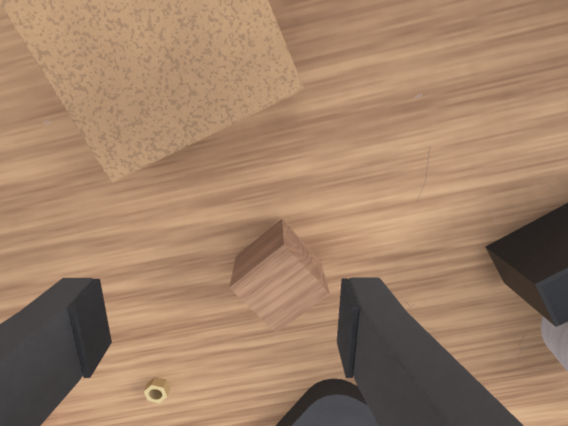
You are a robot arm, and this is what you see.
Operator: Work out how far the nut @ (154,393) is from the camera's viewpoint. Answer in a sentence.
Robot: The estimated depth of the nut @ (154,393) from the camera is 0.222 m.
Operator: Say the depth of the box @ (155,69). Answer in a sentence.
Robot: The estimated depth of the box @ (155,69) from the camera is 0.126 m.
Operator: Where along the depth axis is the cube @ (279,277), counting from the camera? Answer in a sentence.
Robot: In camera coordinates, the cube @ (279,277) has a depth of 0.163 m.
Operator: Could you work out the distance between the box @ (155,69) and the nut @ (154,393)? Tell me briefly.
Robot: Straight-line distance, the box @ (155,69) to the nut @ (154,393): 0.193 m.
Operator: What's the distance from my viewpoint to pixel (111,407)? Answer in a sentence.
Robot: From the lens, pixel (111,407) is about 0.228 m away.
